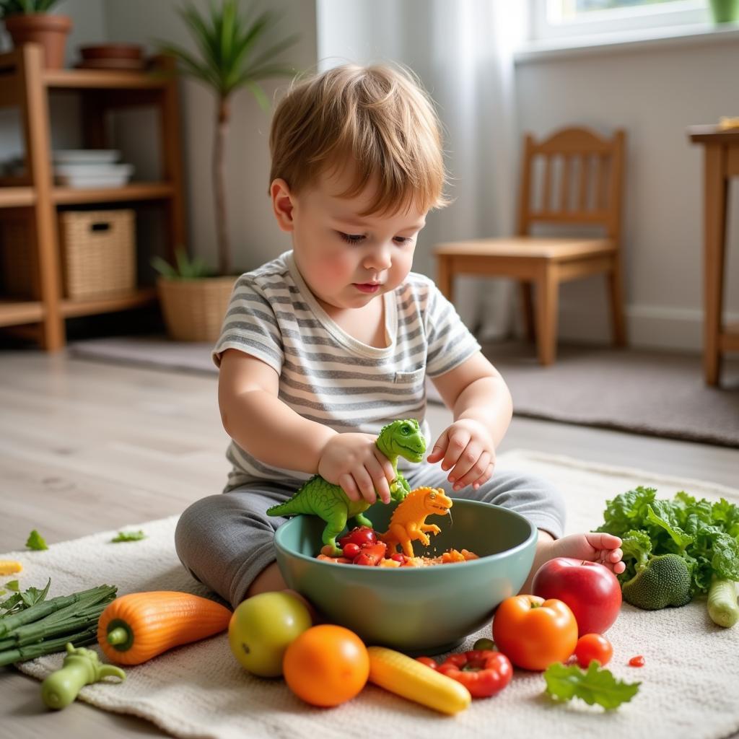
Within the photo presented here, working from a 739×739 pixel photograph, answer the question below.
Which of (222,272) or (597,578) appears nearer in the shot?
(597,578)

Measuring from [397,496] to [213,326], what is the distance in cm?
215

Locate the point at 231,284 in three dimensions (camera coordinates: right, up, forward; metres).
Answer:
(-0.42, 0.26, 3.11)

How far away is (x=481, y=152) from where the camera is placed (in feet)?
10.2

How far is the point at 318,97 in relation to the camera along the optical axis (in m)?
1.14

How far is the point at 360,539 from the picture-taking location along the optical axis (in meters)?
1.04

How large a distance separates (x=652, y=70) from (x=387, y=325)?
6.23 ft

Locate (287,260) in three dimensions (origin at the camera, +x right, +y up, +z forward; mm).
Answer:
(-103, 137, 1288)

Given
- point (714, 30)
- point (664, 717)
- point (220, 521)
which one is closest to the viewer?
point (664, 717)

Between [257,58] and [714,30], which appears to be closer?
[714,30]

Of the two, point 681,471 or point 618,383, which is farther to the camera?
point 618,383

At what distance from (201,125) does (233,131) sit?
149 mm

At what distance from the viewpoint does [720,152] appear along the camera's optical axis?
2238 mm

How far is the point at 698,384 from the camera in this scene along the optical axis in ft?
7.86

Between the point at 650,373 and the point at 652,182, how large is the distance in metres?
0.65

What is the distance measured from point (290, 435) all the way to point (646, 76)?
2159mm

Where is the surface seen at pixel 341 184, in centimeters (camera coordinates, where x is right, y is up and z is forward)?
(-3, 20, 110)

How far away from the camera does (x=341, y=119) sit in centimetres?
110

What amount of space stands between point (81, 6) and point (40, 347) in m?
1.38

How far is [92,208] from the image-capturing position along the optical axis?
3.68 meters

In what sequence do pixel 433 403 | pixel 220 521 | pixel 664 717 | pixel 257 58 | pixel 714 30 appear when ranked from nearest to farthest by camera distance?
pixel 664 717
pixel 220 521
pixel 433 403
pixel 714 30
pixel 257 58

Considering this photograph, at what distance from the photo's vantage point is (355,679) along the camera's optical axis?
2.93 ft

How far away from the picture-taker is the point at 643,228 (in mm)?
2936
